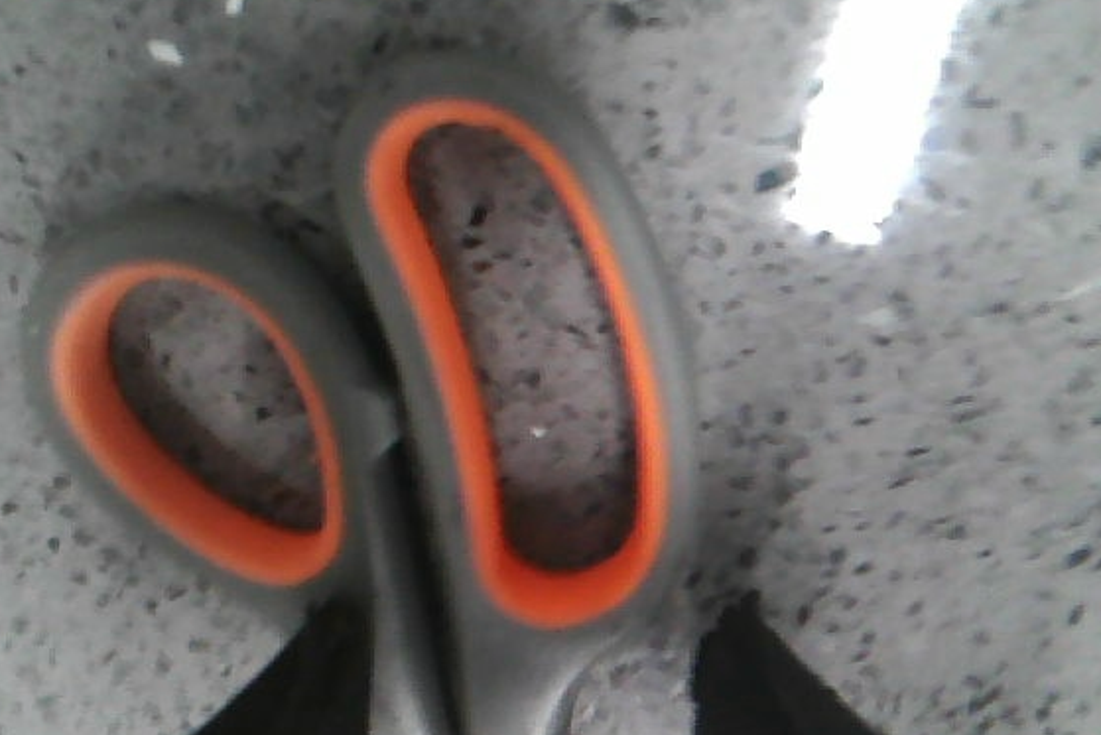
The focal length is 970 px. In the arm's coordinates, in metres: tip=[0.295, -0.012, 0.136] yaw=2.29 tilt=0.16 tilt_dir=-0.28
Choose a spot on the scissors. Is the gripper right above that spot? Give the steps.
Scissors: pixel (499, 466)
Going straight down, the gripper lands at: (539, 648)
Gap right in the image ≈ -0.007 m
Gap up in the image ≈ 0.019 m
Image right, in the arm's axes = (cos(yaw), sin(yaw)) = (cos(2.29), sin(2.29)) = (-0.659, 0.752)
Image up, in the arm's axes = (-sin(yaw), cos(yaw)) = (-0.752, -0.659)
Move = gap right * image right + gap up * image up = -0.007 * (-0.659, 0.752) + 0.019 * (-0.752, -0.659) = (-0.010, -0.018) m
Target = tip + move = (0.295, -0.012) + (-0.010, -0.018) = (0.285, -0.030) m
Distance to move = sqrt((-0.010)^2 + (-0.018)^2) = 0.021 m
Lined up (within 0.02 m)? 0.021 >= 0.02, so no
